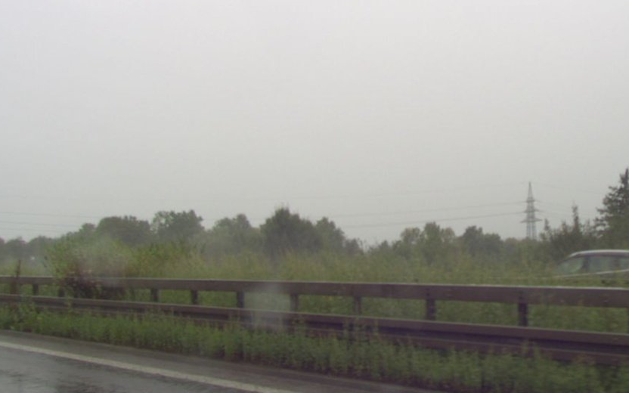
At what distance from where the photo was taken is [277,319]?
10.6 m

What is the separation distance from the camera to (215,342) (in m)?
11.3

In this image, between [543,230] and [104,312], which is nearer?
[104,312]

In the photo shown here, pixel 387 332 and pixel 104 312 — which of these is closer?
pixel 387 332

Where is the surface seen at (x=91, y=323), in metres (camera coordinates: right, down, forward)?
(-4.11, 2.33, 14.59)

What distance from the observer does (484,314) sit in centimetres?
944

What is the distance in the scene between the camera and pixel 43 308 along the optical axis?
16611 millimetres

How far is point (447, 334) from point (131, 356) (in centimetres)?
619

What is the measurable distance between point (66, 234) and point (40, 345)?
95.2 inches

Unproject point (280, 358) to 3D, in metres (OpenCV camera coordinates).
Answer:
(-0.45, 2.19, 10.50)

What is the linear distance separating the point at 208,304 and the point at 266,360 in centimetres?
322

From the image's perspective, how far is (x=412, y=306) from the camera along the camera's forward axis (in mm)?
9681

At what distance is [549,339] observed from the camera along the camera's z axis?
735cm

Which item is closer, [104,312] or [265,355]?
[265,355]

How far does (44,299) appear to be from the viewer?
1664 cm

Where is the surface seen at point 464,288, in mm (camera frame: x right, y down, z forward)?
(1709, 1011, 8402)

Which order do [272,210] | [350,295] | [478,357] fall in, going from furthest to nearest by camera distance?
[272,210], [350,295], [478,357]

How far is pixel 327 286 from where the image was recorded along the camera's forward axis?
10.2 m

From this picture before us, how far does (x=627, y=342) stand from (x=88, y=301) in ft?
37.6

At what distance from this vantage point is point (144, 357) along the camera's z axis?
12.3m

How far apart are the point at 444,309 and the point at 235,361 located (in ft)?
11.4

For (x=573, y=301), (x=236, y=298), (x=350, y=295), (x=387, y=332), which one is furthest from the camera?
(x=236, y=298)

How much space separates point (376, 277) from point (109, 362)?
13.5 ft
